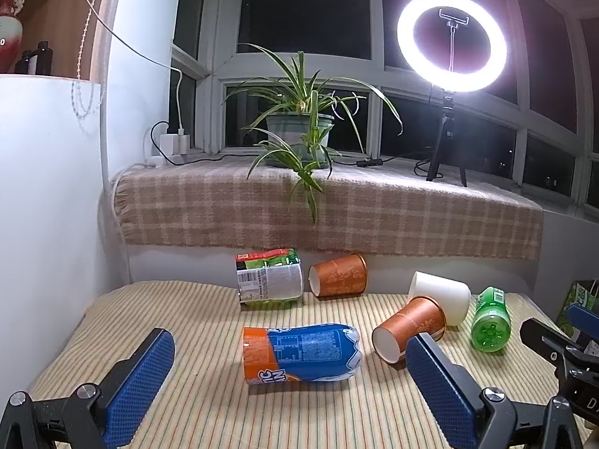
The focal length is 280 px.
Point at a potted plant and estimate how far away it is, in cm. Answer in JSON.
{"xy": [292, 95], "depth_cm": 51.3}
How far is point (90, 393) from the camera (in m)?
0.061
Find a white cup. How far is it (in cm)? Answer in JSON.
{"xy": [452, 295], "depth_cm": 35.9}
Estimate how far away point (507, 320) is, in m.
0.293
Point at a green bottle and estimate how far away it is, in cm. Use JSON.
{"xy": [490, 326], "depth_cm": 30.7}
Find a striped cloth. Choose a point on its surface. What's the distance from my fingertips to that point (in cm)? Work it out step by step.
Where the fingertips would meet: pixel (286, 327), depth ≈ 13.1 cm
Striped cloth: pixel (383, 209), depth ≈ 45.6 cm
Forward = object depth - fingertip depth = 45.6 - 13.1 = 32.5 cm
Right of the fingertips ≈ 16.5 cm
Down from the fingertips ≈ -11.1 cm
Distance = sqrt(forward^2 + right^2 + down^2) = sqrt(32.5^2 + 16.5^2 + (-11.1)^2) = 38.1 cm
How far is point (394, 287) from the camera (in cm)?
51.5
